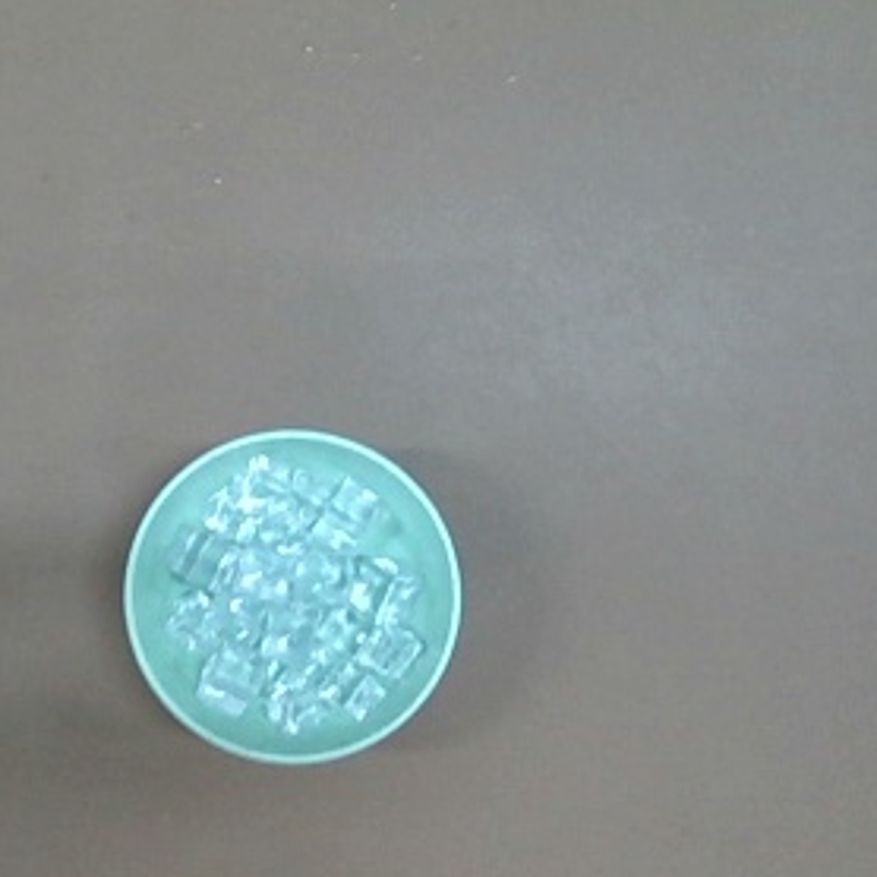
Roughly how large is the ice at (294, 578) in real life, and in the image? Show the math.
Physical span ≈ 11.3 cm
Edge pixels: (294, 465), (294, 733)
Apparent span = 733 - 465 = 268 px
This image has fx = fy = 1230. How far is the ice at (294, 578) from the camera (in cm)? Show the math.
Distance from the camera = focal length · physical span / apparent span = 1230 · 11.3 / 268 = 51.9 cm
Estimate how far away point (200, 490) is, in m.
0.505
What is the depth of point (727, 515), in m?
0.537
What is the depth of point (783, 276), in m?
0.525
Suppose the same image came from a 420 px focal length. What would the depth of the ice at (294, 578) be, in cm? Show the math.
Distance from the camera = focal length · physical span / apparent span = 420 · 11.3 / 268 = 17.7 cm
